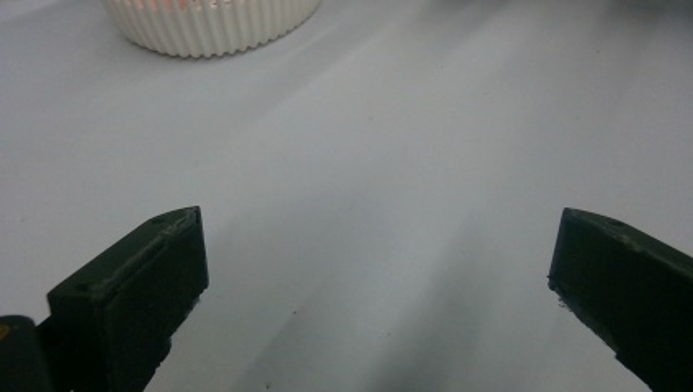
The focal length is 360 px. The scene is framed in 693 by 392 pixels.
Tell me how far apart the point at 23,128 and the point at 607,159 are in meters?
0.304

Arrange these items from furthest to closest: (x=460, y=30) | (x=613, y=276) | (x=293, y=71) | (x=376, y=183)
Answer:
(x=460, y=30)
(x=293, y=71)
(x=376, y=183)
(x=613, y=276)

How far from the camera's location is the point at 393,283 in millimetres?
140

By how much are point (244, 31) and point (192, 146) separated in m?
0.080

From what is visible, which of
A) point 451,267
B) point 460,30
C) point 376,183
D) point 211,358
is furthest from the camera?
point 460,30

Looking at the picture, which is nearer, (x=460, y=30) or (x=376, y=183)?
(x=376, y=183)

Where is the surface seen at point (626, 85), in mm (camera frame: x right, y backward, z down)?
(178, -223, -70)

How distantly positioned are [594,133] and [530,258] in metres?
0.099

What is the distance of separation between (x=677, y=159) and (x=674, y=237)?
0.183 feet

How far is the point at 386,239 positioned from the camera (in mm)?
152

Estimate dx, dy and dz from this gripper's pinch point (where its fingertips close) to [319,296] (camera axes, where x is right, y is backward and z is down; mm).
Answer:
(-20, -23, 31)

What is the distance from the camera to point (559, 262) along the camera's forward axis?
86mm

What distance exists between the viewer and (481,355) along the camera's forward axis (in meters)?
0.126

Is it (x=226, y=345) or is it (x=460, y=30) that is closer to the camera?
(x=226, y=345)

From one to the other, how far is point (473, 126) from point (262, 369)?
0.519ft

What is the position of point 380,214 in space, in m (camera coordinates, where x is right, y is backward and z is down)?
(0.015, -0.160, 0.008)

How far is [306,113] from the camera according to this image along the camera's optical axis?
0.197 metres

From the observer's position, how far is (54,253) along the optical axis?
142 mm

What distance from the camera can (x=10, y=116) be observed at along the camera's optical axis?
0.185 meters

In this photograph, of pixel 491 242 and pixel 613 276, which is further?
pixel 491 242

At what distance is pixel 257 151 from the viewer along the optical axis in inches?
7.04

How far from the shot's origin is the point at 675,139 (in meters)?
0.195

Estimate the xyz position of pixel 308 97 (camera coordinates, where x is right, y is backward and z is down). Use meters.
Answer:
(-0.022, -0.205, -0.057)

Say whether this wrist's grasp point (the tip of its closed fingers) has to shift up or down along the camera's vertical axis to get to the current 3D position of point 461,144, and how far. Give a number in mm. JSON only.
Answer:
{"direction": "up", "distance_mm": 35}

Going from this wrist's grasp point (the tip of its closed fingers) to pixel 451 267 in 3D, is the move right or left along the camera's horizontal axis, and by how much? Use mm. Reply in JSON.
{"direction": "right", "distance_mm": 34}

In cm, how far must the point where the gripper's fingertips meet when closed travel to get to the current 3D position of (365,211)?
4.7

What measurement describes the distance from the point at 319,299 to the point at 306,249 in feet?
0.074
